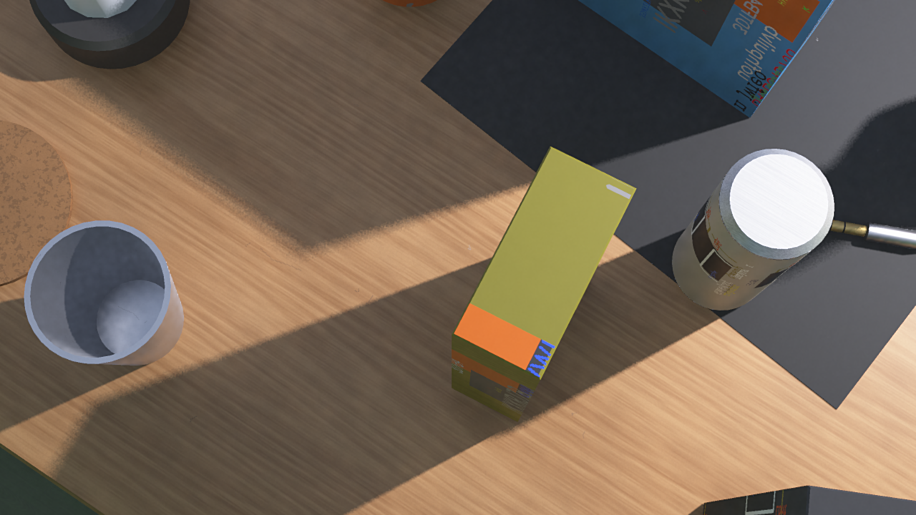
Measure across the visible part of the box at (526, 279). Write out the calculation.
Physical size ≈ 4.0 cm
Opposite edges: (490, 261), (577, 305)
Size in pixels = √((577 − 490)² + (305 − 261)²) = 97 px
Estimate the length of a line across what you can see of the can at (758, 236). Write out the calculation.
Physical size ≈ 5.1 cm
Opposite edges: (707, 199), (795, 263)
Size in pixels = √((795 − 707)² + (263 − 199)²) = 109 px
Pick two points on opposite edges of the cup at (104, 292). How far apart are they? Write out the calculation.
Physical size ≈ 7.4 cm
Opposite edges: (24, 292), (177, 292)
Size in pixels = 177 − 24 = 153 px
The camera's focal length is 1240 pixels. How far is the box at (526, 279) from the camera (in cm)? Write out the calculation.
Depth = focal length × physical size / size in pixels = 1240 × 4.0 / 97 = 51.1 cm
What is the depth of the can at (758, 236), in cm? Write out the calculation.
Depth = focal length × physical size / size in pixels = 1240 × 5.1 / 109 = 58.0 cm
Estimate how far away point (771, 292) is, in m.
0.69
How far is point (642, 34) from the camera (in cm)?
71.6
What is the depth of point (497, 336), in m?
0.51
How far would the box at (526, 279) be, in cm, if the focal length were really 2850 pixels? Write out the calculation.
Depth = focal length × physical size / size in pixels = 2850 × 4.0 / 97 = 117.5 cm
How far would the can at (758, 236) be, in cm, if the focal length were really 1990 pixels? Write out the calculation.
Depth = focal length × physical size / size in pixels = 1990 × 5.1 / 109 = 93.1 cm
